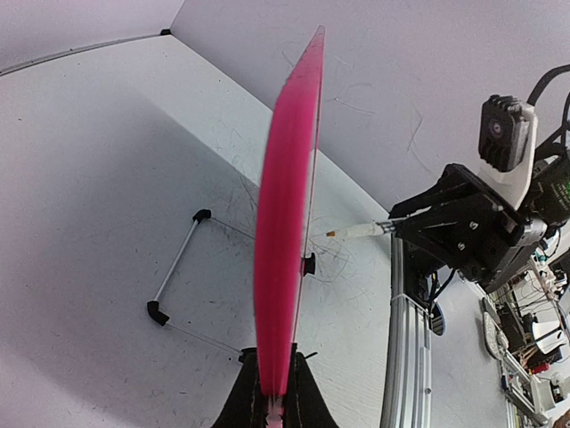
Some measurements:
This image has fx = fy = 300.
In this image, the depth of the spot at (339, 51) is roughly 59.2 centimeters.
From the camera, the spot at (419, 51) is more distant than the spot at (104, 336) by 32.4 centimeters.
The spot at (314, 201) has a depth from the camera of 54.6 centimeters.
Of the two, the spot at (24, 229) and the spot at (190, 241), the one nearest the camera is the spot at (24, 229).
